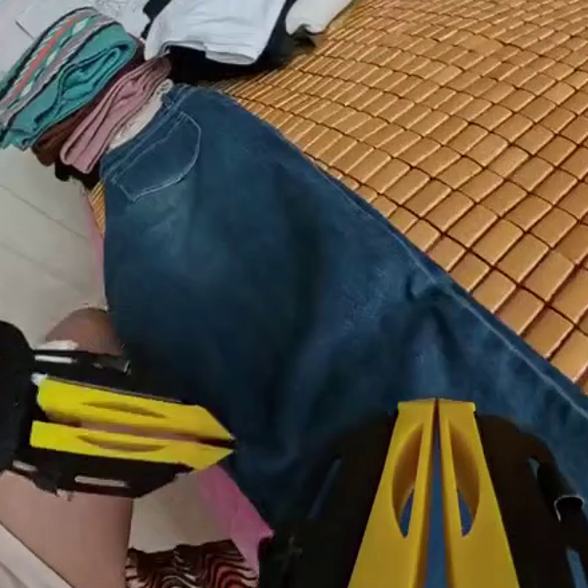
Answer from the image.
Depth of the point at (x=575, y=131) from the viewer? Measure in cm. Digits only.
26.4

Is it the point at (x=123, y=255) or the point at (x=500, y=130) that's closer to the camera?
point at (x=500, y=130)

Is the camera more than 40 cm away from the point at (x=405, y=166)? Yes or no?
No

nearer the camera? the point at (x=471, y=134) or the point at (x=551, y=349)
point at (x=551, y=349)

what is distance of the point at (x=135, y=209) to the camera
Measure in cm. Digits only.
43.9

